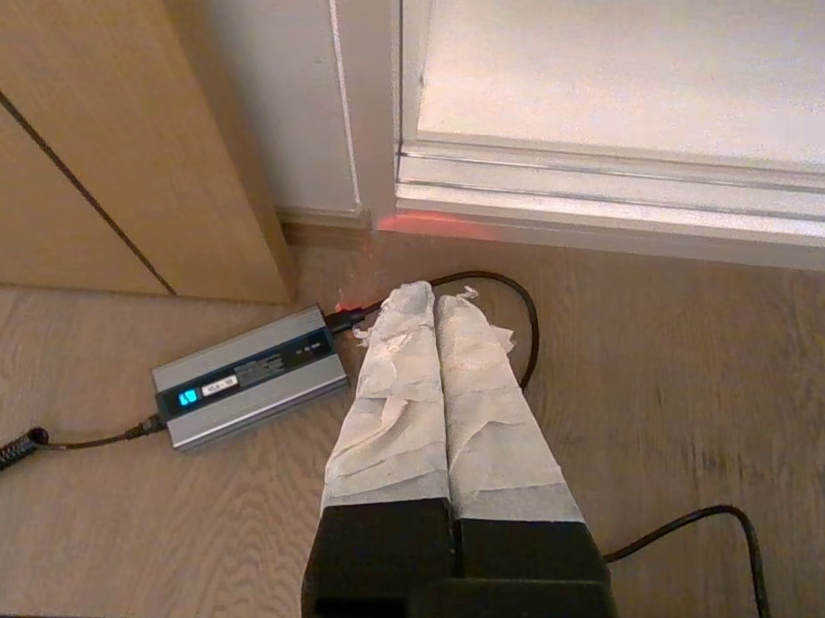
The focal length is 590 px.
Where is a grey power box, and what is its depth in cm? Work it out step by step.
Location: (226, 387)
Edges: (159, 414), (333, 346)
Apparent size = √((333 − 159)² + (414 − 346)²) = 187 px
Physical size ≈ 22.2 cm
Depth = focal length × physical size ÷ apparent size = 590 × 22.2 ÷ 187 = 70.0 cm
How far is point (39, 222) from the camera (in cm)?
61.9
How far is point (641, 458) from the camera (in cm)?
70.7
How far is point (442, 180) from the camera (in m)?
0.774
